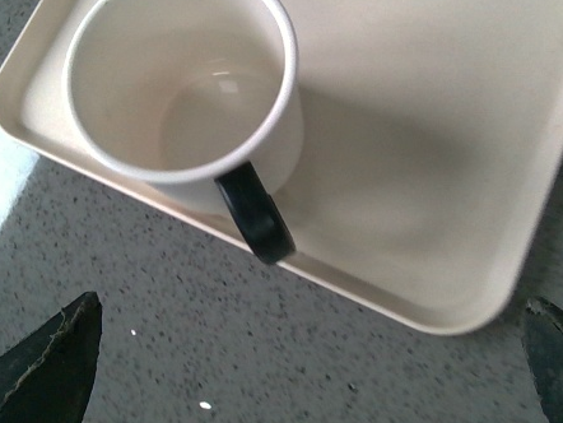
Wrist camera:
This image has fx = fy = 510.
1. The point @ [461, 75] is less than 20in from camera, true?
yes
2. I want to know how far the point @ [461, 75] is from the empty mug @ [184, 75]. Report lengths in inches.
5.9
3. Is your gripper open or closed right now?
Your question is about my gripper, and it is open, with its two fingers far apart.
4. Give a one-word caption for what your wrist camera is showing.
Mug
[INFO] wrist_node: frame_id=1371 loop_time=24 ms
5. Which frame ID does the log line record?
Frame 1371
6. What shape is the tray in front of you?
It is a rectangle with rounded corners and a raised rim.
